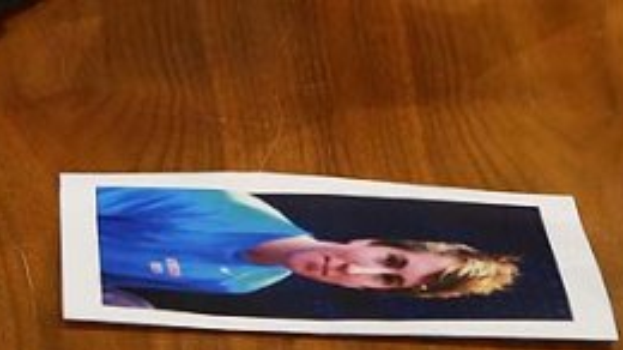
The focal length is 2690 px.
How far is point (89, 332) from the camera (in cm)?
117.9
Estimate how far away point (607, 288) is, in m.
1.22
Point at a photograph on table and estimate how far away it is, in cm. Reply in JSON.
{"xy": [329, 260], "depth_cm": 122.0}
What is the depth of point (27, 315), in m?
1.19
